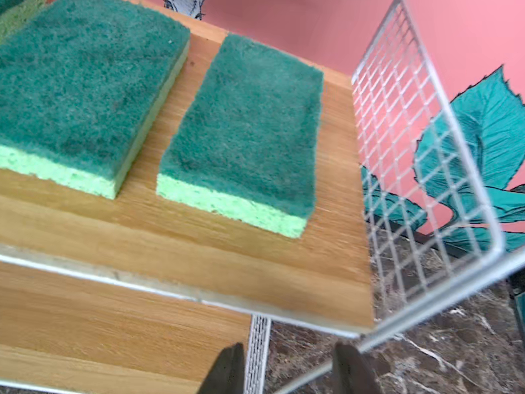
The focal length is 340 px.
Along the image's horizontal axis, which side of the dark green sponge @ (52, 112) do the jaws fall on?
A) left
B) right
B)
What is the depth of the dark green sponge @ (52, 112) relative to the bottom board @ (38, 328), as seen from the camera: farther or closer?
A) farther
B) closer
B)
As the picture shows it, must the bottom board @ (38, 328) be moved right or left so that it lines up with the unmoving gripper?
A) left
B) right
B)
